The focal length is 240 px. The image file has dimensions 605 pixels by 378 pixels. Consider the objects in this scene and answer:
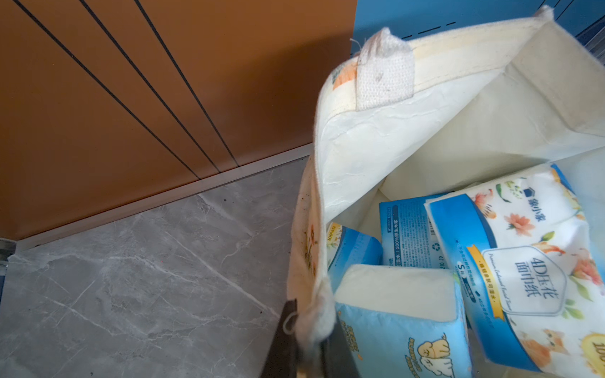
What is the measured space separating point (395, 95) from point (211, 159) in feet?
1.126

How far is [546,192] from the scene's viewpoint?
0.160m

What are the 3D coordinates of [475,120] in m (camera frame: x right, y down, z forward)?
(0.135, -0.050, 0.178)

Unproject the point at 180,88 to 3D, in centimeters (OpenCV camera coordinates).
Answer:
(-14.0, -10.9, 27.9)

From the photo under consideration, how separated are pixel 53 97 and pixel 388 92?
0.316m

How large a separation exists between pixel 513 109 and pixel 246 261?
35.1cm

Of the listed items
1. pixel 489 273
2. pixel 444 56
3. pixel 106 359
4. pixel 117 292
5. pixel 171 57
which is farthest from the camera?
pixel 117 292

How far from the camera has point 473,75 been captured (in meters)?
0.144

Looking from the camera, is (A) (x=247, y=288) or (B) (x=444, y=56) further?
(A) (x=247, y=288)

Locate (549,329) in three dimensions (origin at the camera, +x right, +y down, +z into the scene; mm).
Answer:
(161, 86, 153)

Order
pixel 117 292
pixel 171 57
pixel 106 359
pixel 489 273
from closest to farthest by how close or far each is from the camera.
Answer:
1. pixel 489 273
2. pixel 171 57
3. pixel 106 359
4. pixel 117 292

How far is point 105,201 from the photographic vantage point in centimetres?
41.7

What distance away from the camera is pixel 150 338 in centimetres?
34.5

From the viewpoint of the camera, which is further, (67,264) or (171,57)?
(67,264)

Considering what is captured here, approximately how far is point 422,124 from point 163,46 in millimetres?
247

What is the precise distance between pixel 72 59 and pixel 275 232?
0.290 metres

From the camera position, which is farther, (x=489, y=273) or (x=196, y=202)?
(x=196, y=202)

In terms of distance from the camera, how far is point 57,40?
0.204m

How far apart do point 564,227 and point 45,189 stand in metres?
0.568

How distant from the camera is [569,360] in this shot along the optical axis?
0.148m

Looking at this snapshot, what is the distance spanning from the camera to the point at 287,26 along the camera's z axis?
0.254m

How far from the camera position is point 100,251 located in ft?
1.292

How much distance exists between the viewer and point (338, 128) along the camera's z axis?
14.2 cm
